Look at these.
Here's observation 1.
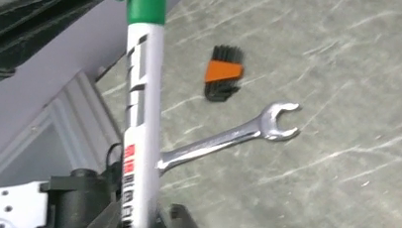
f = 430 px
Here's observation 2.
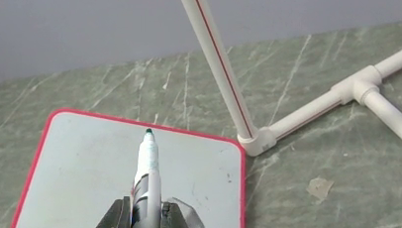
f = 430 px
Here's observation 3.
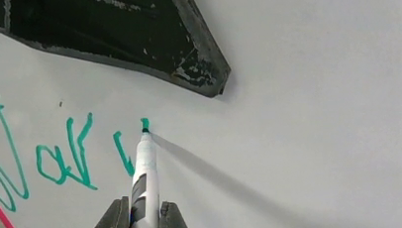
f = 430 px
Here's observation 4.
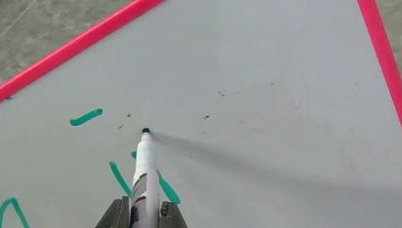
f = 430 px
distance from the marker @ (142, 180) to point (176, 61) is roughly 5.1 cm
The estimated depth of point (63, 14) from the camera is 62.9 cm.
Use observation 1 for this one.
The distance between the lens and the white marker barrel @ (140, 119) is 11.9 cm.
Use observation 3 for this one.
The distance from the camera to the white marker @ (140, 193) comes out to 14.0 cm.
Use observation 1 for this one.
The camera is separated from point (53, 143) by 67.4 cm.
